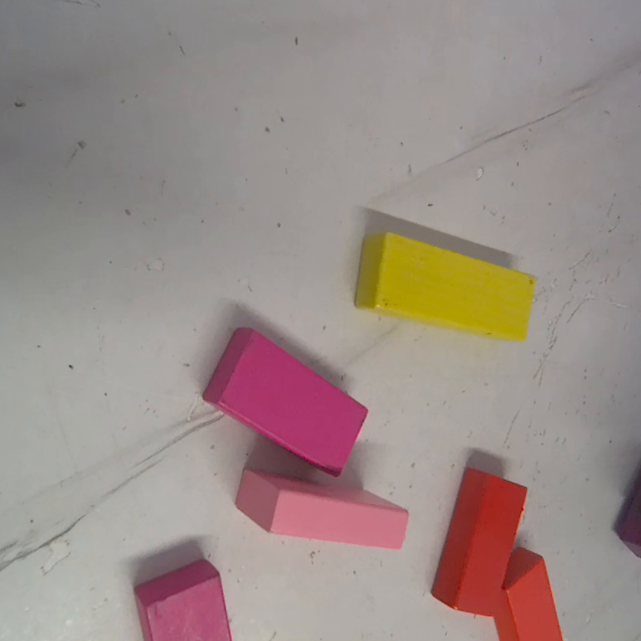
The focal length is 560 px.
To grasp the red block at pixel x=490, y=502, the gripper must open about 3.1 cm.
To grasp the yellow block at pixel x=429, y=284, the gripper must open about 3.0 cm.
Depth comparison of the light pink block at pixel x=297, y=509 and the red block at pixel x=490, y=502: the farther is the red block.
